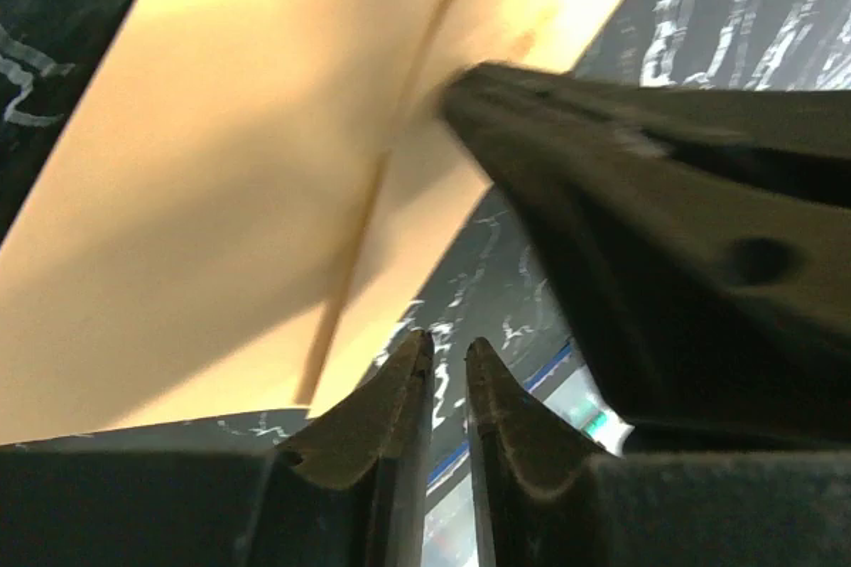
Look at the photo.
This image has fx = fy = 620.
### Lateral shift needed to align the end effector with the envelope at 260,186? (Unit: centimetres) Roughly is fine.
Something like 3 cm to the left.

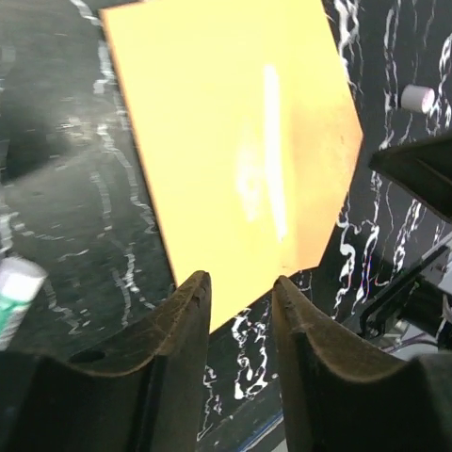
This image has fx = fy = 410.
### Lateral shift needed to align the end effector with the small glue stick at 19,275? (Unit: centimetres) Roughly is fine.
Something like 10 cm to the left.

